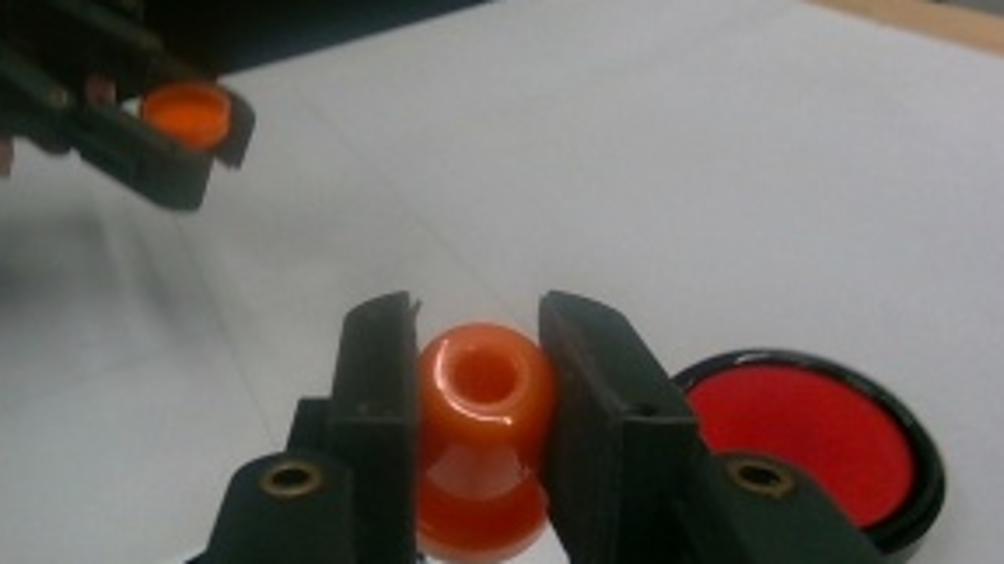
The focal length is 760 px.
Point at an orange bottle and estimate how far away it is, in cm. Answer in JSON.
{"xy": [488, 383], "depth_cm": 8.5}
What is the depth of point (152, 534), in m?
0.212
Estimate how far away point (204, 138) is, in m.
0.237
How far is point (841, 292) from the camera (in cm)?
25.2
